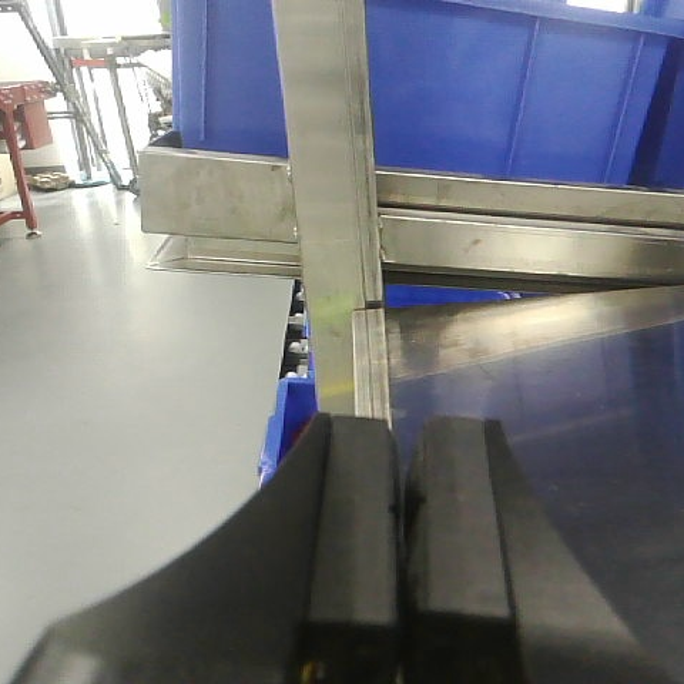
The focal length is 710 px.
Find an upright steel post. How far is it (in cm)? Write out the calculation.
Position in the image: (331, 213)
Edge pixels: (295, 207), (374, 202)
Apparent size = √((374 − 295)² + (207 − 202)²) = 79 px
Physical size ≈ 5.9 cm
Depth = focal length × physical size ÷ apparent size = 710 × 5.9 ÷ 79 = 53.0 cm
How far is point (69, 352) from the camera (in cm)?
218.5
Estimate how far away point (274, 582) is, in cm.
7.3
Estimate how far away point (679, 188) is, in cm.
61.0
